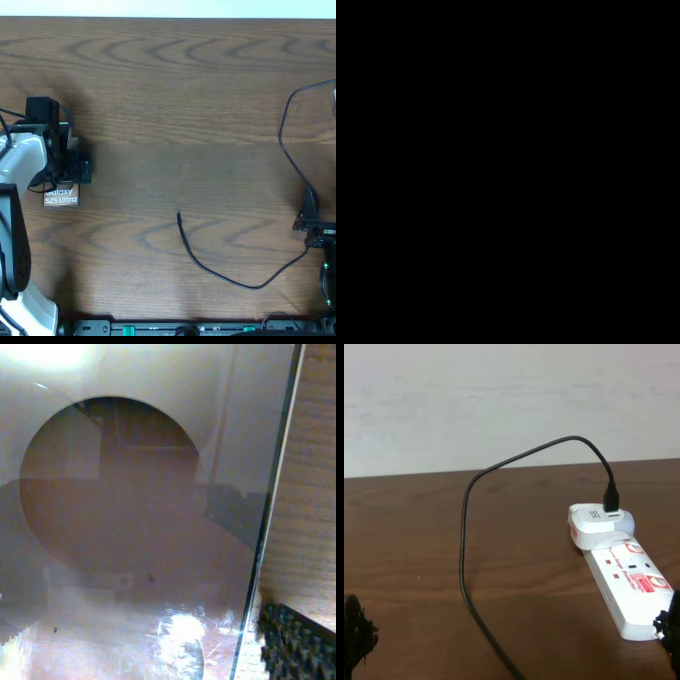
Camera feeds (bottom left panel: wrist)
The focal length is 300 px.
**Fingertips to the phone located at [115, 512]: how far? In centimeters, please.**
3.6

